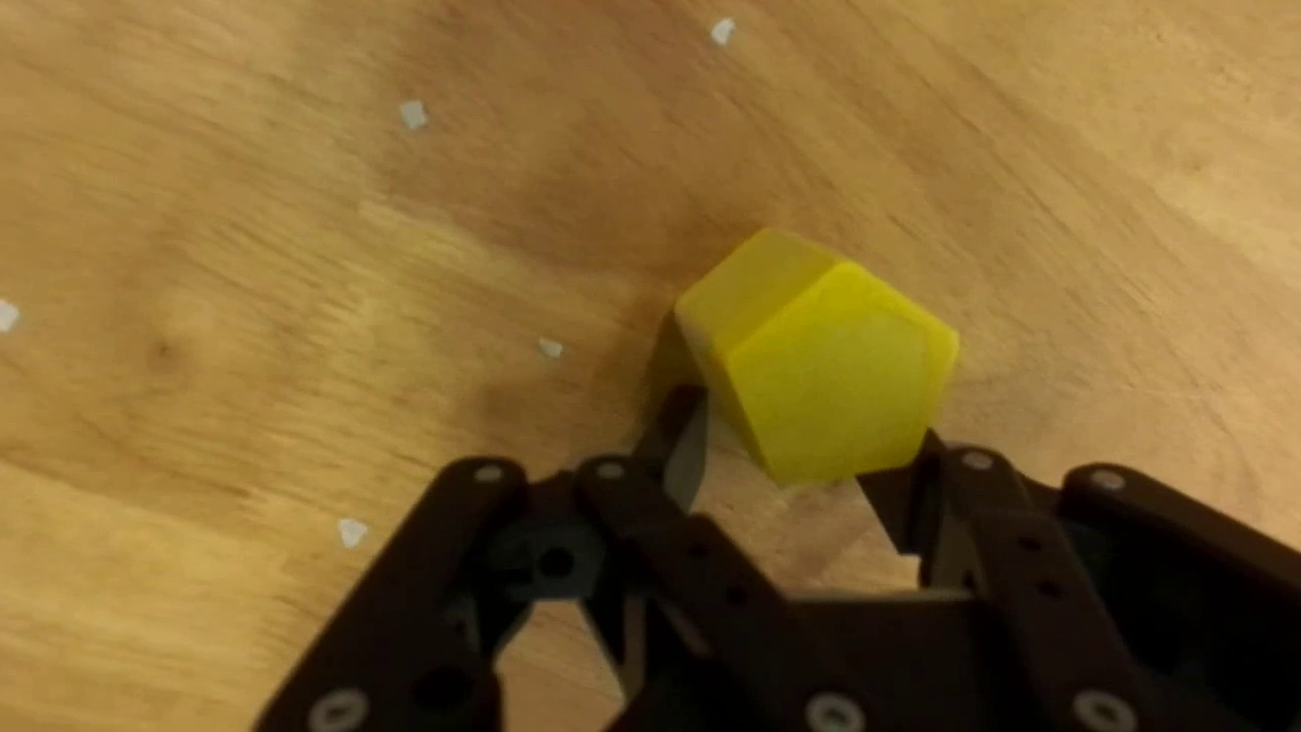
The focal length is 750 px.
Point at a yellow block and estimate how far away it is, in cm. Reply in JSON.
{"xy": [834, 376], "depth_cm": 12.6}
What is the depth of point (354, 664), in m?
0.082
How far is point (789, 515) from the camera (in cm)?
18.5
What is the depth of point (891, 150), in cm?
16.3
